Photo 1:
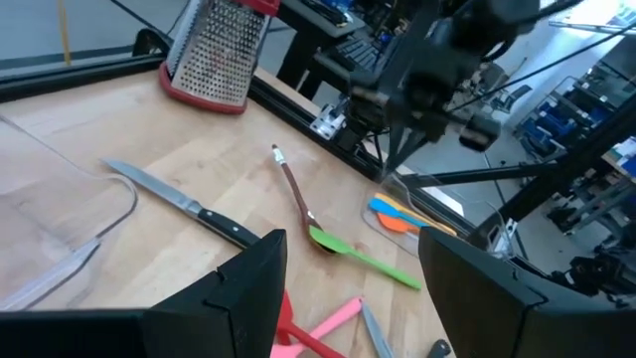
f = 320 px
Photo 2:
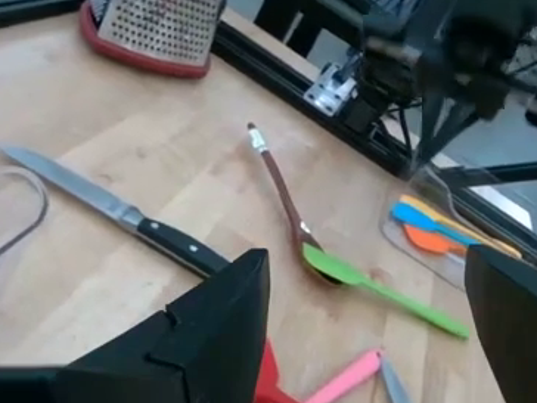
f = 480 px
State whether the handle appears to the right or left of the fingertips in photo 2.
left
